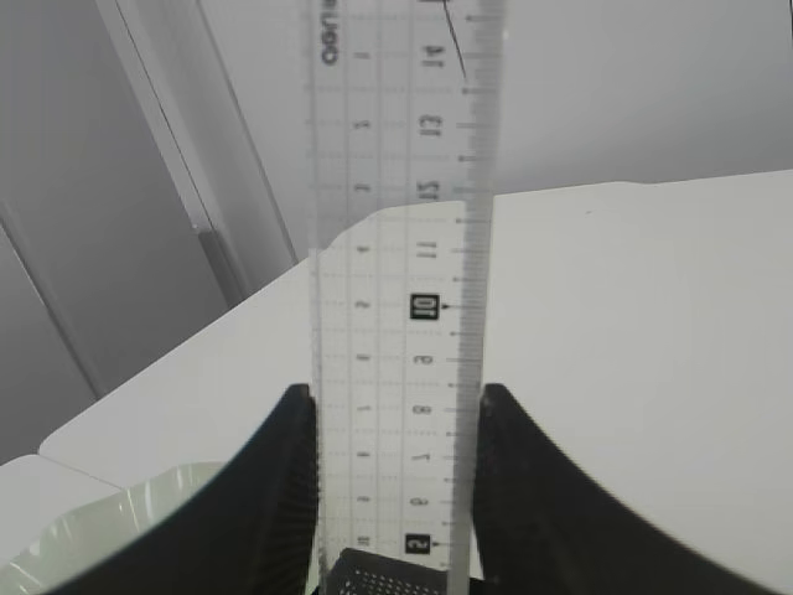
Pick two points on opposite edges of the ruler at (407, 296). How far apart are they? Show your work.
True size ~ 2.9 cm
Opposite edges: (312, 296), (485, 296)
Size in the image = 485 - 312 = 173 px
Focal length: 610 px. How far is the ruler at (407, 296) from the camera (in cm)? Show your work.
Depth = focal length * true size / size in the image = 610 * 2.9 / 173 = 10.2 cm
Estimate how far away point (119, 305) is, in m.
1.148
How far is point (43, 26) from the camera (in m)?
1.048
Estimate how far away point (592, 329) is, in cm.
47.6
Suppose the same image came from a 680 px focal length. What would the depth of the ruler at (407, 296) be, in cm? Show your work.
Depth = focal length * true size / size in the image = 680 * 2.9 / 173 = 11.4 cm
